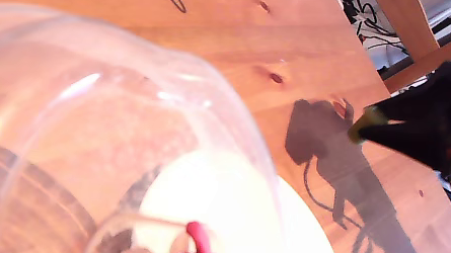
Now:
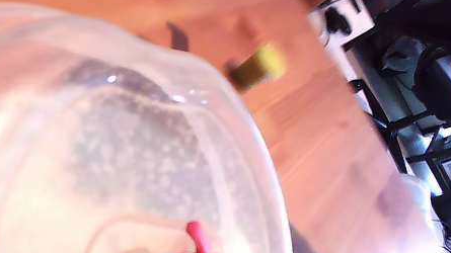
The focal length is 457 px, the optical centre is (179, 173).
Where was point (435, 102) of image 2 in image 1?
out of view
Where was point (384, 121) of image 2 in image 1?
out of view
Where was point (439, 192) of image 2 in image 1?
out of view
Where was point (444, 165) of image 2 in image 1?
out of view
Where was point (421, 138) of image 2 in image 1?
out of view
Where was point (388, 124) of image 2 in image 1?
out of view
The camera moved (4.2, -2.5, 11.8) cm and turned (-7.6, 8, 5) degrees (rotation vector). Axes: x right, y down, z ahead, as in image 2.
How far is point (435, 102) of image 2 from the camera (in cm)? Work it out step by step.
Match in image 1: out of view, so can't triangulate
Estimated depth ≈ 225.2 cm
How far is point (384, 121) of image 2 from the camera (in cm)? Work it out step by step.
Match in image 1: out of view, so can't triangulate
Estimated depth ≈ 264.9 cm
